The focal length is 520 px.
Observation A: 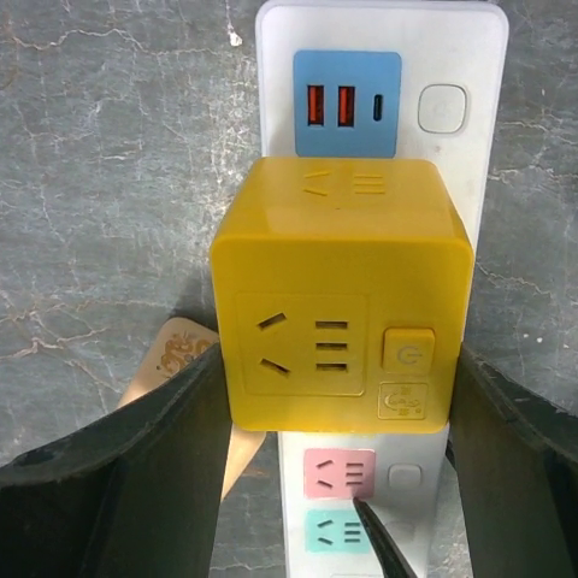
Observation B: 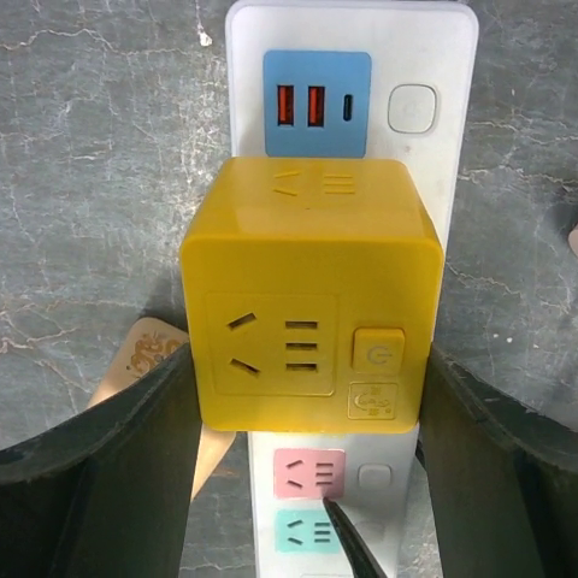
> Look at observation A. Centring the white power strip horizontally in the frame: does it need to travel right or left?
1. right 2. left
2.
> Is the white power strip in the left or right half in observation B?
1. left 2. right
2.
